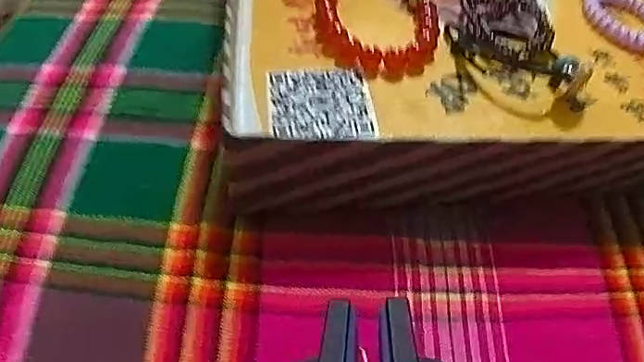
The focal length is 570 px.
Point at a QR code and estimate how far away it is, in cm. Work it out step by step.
Position in the image: (320, 101)
Endpoints: (268, 104), (372, 104)
Size in pixels = 372 - 268 = 104 px
True size ~ 3.9 cm
Depth = focal length * true size / size in pixels = 570 * 3.9 / 104 = 21.4 cm
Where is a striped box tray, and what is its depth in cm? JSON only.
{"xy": [471, 171], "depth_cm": 17.4}
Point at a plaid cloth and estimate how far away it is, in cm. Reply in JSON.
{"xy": [55, 221], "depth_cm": 16.4}
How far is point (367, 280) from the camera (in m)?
0.168
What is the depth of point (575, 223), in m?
0.193
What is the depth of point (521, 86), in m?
0.236
